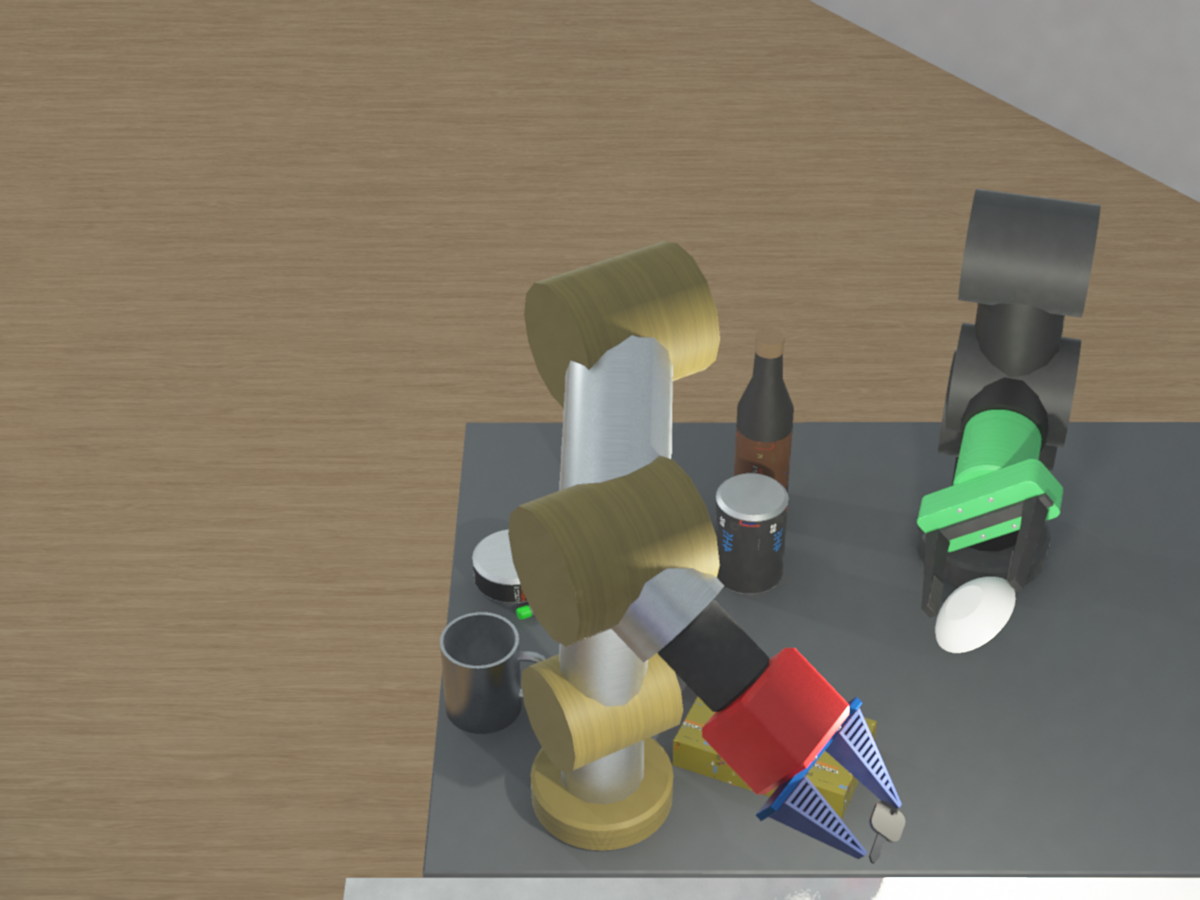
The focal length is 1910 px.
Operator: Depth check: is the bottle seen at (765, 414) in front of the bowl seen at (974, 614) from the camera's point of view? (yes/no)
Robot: No.
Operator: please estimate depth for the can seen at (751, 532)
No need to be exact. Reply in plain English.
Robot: The range from the camera to the can seen at (751, 532) is 1.9m.
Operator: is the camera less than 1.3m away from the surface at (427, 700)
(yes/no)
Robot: No.
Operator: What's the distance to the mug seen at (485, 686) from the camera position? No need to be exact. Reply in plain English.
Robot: Relative to the camera, the mug seen at (485, 686) sits at a depth of 1.8m.
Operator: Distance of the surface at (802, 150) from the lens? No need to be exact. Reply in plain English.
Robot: In camera coordinates, the surface at (802, 150) has a depth of 4.5m.
